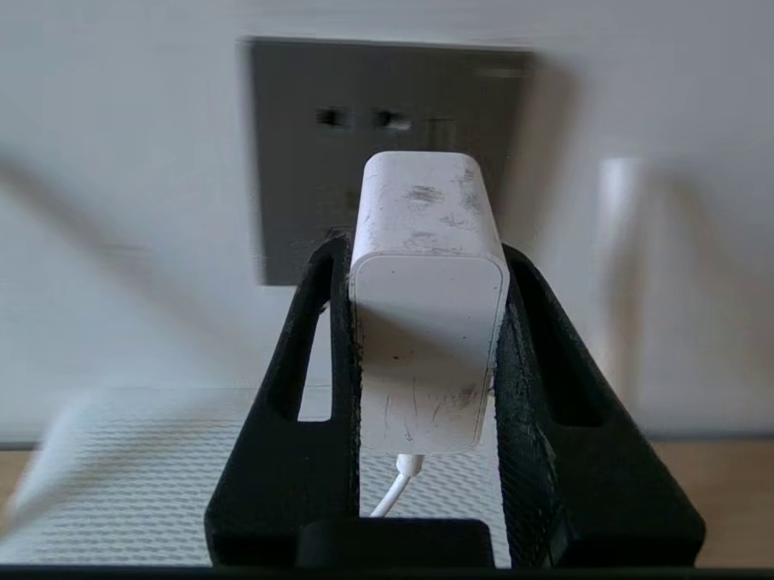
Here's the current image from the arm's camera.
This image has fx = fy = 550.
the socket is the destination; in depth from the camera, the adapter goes farther
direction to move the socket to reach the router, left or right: left
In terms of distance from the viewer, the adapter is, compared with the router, closer.
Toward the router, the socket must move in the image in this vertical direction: down.
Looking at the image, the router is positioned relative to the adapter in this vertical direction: down.
